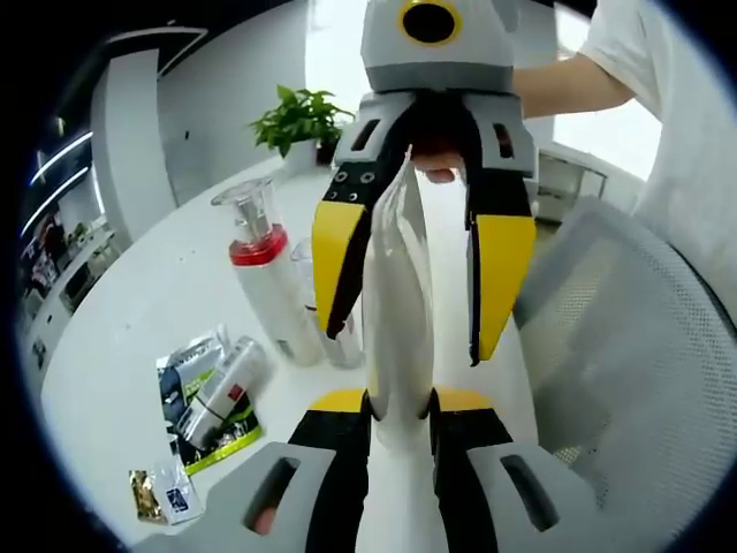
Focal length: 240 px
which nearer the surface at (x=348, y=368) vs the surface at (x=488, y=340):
the surface at (x=488, y=340)
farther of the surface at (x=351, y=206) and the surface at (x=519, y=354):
the surface at (x=519, y=354)
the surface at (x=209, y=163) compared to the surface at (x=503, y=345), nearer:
the surface at (x=503, y=345)
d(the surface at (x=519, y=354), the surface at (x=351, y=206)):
22 cm
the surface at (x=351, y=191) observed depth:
9 cm
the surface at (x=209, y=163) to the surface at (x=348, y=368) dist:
310 cm
